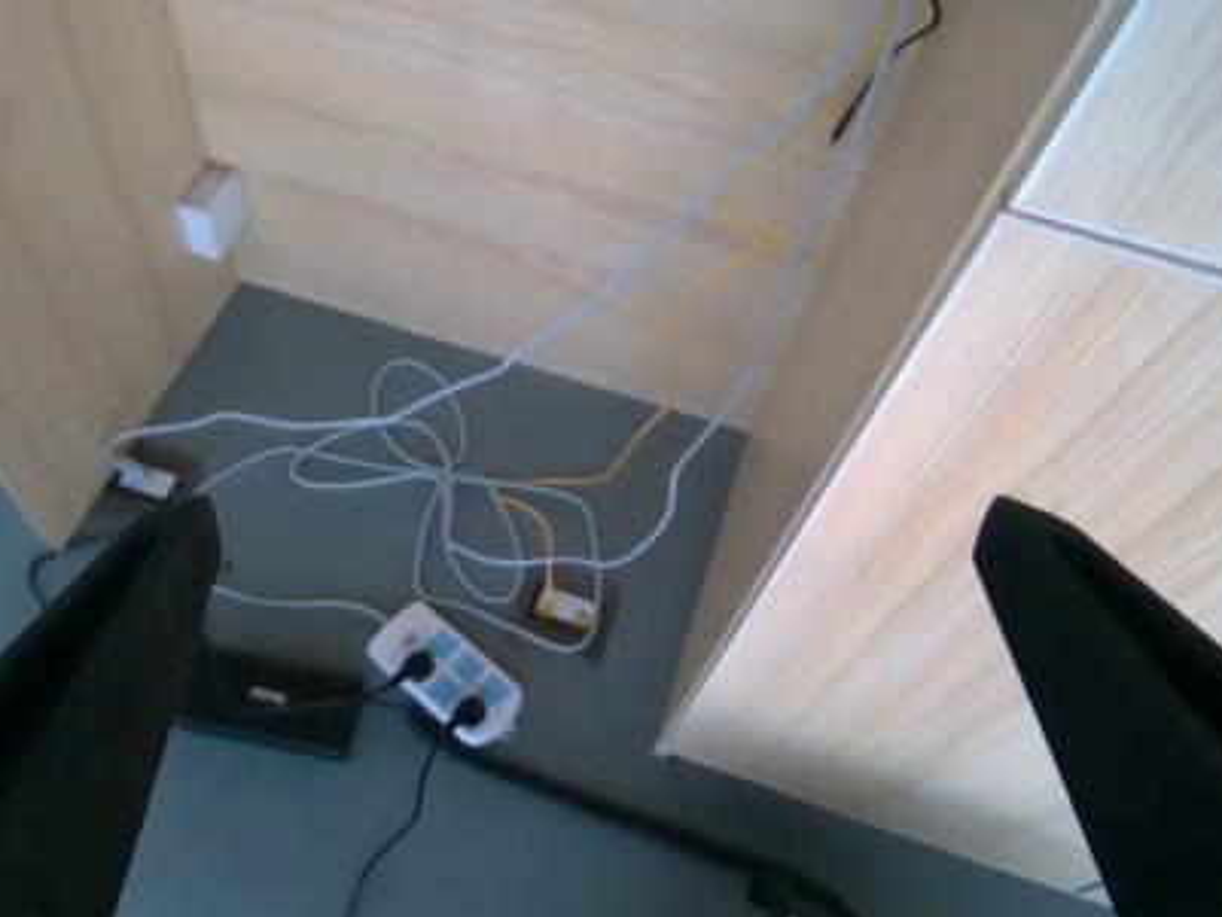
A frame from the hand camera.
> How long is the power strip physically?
18.3 cm
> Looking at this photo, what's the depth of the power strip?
109.2 cm
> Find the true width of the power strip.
8.9 cm
